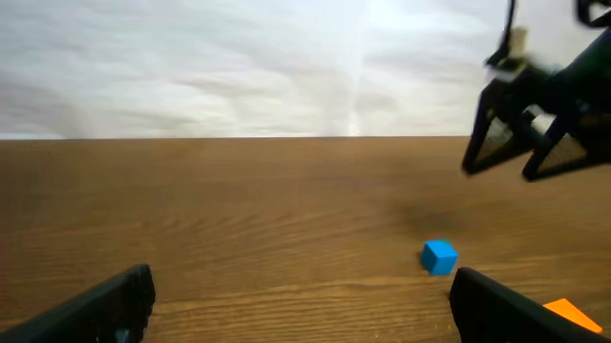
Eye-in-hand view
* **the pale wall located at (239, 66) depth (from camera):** 0.566 meters.
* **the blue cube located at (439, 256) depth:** 0.335 meters.
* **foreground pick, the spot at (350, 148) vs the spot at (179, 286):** The spot at (179, 286).
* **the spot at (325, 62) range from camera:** 0.591 meters.
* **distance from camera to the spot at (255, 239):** 0.374 meters.
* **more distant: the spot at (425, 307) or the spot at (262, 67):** The spot at (262, 67).
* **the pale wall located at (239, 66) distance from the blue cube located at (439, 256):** 0.452 meters.
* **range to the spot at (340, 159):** 0.578 meters.
